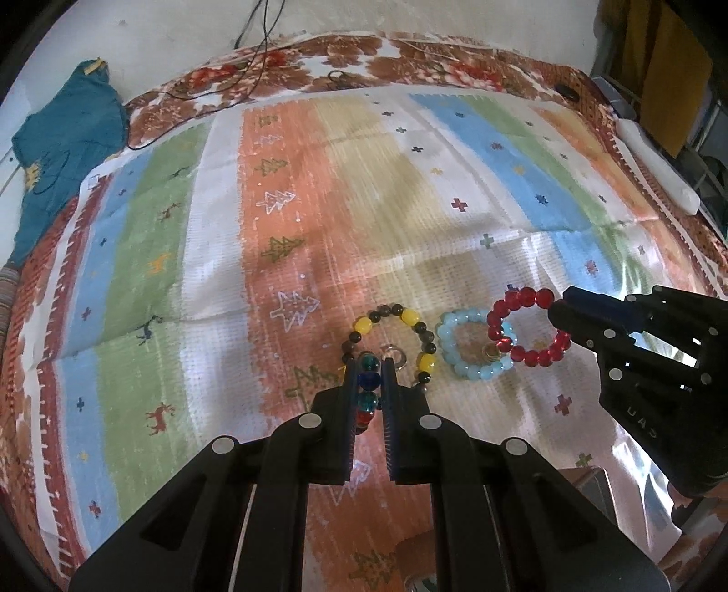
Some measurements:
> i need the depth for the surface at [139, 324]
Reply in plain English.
Roughly 20.0 centimetres from the viewpoint.
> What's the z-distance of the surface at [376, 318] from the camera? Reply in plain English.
Roughly 22.1 centimetres from the viewpoint.
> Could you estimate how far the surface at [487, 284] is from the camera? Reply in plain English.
That's 23.8 centimetres.
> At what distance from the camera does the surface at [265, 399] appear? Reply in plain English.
It's roughly 18.6 centimetres from the lens.
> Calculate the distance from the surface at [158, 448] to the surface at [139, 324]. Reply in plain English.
Close to 11.7 centimetres.
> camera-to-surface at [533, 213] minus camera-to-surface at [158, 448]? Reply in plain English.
The surface at [533, 213] is 13.3 centimetres farther back.
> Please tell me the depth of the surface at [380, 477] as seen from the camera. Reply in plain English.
16.6 centimetres or so.
